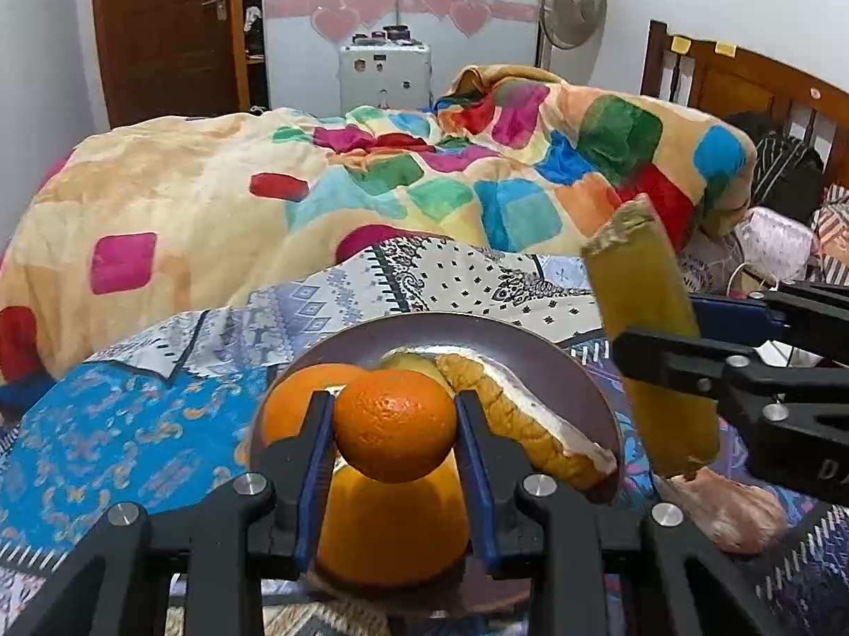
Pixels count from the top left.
How long would a straight line from the small orange at column 395, row 427 to the peeled banana at column 525, row 420 be? Write numbers in words. -> Ten centimetres
How long would a straight line from the bed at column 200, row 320 to the dark plate at column 577, row 382 be? Write numbers in words. -> Thirty-four centimetres
what depth is the small orange at column 395, row 427 at
Write numbers in words. -> Ten centimetres
What's the range from the camera to the dark plate? Write numbers in words. -> Twenty-three centimetres
Estimate depth: the peeled banana. Write numbers in words. -> Eighteen centimetres
From the camera's point of view, which is nearer: the larger orange at column 388, row 532 or the bed? -> The larger orange
I'd like to know the width of the small orange at column 395, row 427. Write numbers in words. -> Three centimetres
